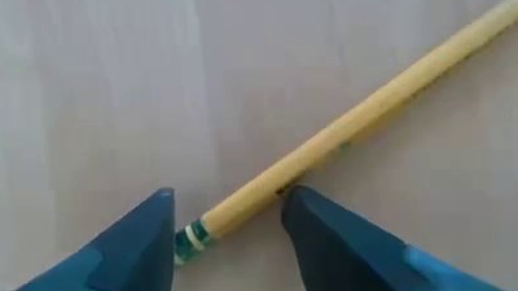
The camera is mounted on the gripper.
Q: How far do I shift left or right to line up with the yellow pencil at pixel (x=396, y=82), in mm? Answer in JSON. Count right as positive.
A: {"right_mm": 31}
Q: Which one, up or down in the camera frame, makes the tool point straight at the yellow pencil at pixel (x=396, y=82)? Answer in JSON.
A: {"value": "up"}
